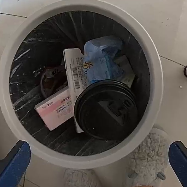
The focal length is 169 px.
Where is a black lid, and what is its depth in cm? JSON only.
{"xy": [106, 110], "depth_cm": 21.7}
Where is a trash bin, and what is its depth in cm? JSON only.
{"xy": [5, 78], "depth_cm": 24.3}
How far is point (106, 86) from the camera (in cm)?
21.0
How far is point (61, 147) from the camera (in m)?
0.259
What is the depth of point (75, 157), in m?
0.241
